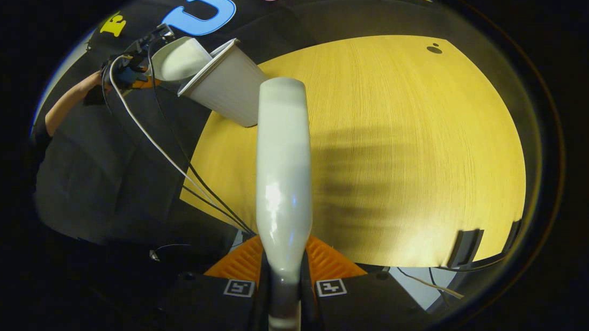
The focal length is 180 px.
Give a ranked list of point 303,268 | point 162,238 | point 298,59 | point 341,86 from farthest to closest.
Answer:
point 162,238 → point 298,59 → point 341,86 → point 303,268

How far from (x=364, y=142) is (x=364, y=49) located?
383 millimetres

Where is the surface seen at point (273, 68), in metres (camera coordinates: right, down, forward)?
(-0.074, -0.442, 0.587)

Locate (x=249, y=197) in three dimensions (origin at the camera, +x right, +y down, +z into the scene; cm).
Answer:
(-11.3, 9.1, 41.5)

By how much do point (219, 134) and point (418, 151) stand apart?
0.643 m

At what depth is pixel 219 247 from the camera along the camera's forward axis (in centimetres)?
115.4

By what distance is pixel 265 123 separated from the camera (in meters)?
0.102

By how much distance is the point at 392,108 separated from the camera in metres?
0.298

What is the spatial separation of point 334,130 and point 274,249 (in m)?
0.313

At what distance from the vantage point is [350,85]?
1.217 ft

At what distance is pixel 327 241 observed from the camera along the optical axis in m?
0.278

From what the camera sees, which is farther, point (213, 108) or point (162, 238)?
point (162, 238)

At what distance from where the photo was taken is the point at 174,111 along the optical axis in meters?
0.727

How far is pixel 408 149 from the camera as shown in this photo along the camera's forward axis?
260 millimetres

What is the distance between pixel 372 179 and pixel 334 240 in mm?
139

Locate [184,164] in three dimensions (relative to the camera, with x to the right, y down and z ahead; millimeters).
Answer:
(-644, -6, 867)

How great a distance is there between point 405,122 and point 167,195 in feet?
3.665

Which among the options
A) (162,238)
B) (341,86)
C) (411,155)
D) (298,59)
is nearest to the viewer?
(411,155)

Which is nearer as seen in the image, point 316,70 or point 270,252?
point 270,252

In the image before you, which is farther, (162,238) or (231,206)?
(162,238)

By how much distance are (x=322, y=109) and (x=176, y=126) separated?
0.814 m

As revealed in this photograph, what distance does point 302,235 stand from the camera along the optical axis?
93 mm

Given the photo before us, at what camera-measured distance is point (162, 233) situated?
2.446 feet
